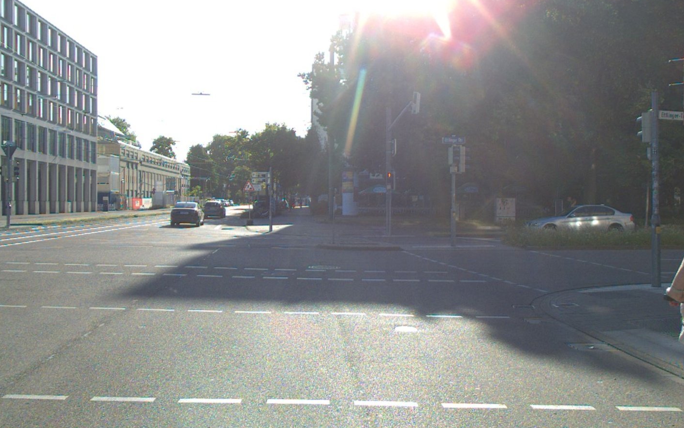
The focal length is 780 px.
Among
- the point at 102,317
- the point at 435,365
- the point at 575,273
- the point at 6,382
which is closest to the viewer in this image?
the point at 6,382

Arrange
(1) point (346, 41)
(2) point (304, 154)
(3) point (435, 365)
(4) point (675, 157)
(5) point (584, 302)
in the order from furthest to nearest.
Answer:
1. (2) point (304, 154)
2. (1) point (346, 41)
3. (4) point (675, 157)
4. (5) point (584, 302)
5. (3) point (435, 365)

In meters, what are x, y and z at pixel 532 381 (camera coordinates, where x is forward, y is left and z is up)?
(7.25, -1.76, -1.47)

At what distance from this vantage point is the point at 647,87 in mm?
41067

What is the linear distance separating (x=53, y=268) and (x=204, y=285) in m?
4.62

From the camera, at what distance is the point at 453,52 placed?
43697 mm

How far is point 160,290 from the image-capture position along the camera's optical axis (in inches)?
533

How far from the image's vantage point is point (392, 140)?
1597 inches

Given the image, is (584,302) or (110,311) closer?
(110,311)

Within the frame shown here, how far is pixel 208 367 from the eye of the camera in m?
7.50

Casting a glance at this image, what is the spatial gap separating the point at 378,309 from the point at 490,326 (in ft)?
6.58

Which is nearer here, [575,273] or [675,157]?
[575,273]

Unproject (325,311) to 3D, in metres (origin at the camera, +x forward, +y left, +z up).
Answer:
(11.53, 0.24, -1.37)

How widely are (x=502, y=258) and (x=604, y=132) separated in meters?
25.2

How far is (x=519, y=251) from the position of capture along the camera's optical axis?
23390 millimetres

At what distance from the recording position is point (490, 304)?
1276 cm

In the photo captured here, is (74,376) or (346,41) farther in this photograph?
(346,41)

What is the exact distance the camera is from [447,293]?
46.6 ft

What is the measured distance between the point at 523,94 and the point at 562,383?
36.4 m

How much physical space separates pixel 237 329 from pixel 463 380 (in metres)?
3.47

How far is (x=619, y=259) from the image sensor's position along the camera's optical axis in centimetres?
2099

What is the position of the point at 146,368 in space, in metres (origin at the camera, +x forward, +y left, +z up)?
(7.41, 1.86, -1.40)

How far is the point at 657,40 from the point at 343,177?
96.3 ft
